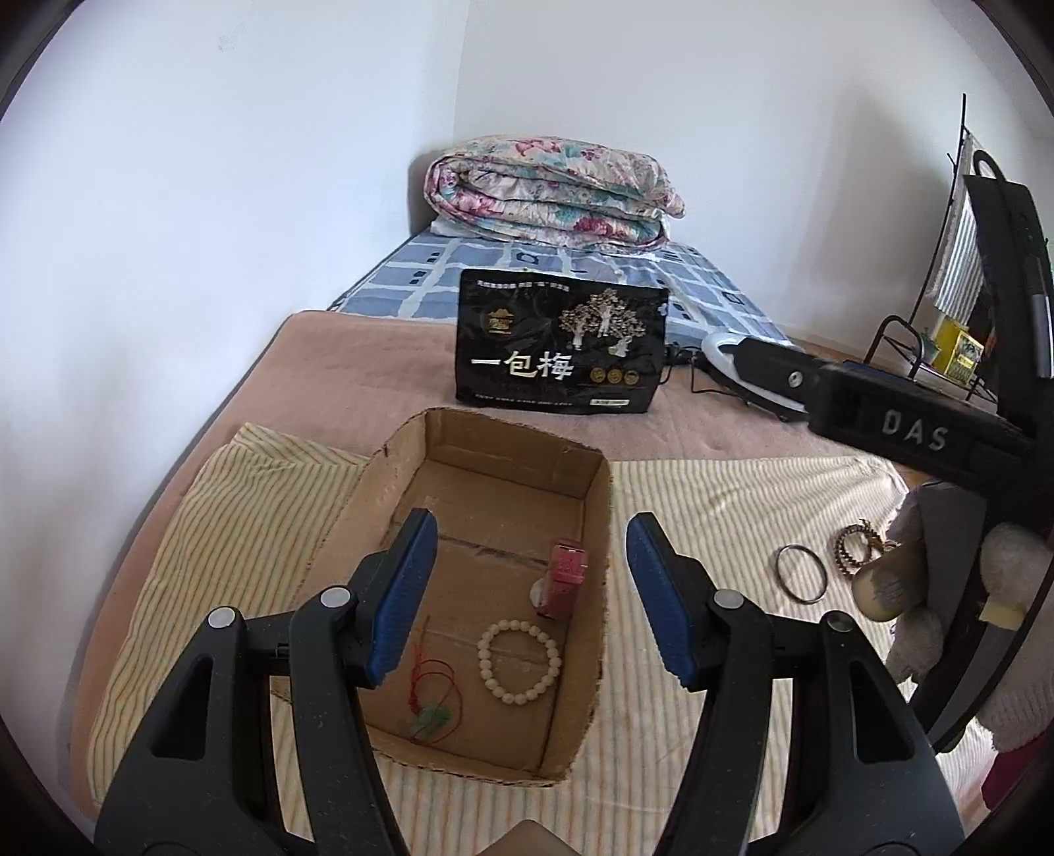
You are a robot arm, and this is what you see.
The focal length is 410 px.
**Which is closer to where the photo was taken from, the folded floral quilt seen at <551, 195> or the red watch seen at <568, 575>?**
The red watch sits closer.

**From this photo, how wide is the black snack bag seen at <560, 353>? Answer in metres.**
Around 0.152 metres, I'd say.

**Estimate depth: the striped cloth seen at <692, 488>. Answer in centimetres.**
Approximately 39.2 centimetres.

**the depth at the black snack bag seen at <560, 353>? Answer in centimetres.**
Looks like 44.6 centimetres.

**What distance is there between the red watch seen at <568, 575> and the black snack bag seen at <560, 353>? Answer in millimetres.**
It comes to 267 millimetres.

